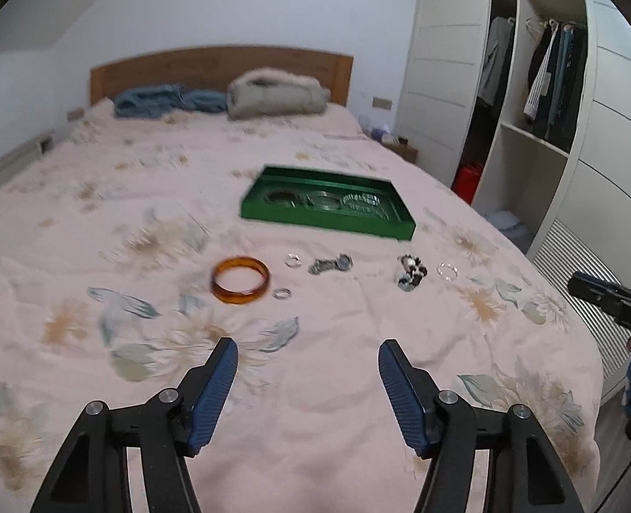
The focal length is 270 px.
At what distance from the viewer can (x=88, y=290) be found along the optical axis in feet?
0.833

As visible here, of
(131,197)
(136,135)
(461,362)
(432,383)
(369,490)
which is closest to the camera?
(432,383)

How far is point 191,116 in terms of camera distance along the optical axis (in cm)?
120.1

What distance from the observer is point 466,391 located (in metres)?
0.232

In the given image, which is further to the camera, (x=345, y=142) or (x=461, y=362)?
(x=345, y=142)

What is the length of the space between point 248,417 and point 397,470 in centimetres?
13.5

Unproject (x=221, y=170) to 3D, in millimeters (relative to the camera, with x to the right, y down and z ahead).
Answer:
(-229, -216, 618)

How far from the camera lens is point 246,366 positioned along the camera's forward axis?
0.752 ft

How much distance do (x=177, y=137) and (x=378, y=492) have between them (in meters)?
1.190

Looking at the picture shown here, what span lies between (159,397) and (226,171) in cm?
63.1

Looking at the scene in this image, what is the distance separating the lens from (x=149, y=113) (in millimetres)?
1119

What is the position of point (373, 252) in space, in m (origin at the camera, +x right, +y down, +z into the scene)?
(0.089, -0.007, 0.410)

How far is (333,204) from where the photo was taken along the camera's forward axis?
52.9 cm

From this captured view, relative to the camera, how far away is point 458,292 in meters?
0.359

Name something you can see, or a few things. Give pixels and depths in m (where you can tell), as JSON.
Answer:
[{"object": "amber bangle", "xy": [240, 283]}, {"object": "green tray", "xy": [389, 229], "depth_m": 0.445}]

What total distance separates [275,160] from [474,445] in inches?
29.95

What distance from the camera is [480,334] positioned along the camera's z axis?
294 mm

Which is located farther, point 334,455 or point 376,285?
point 376,285
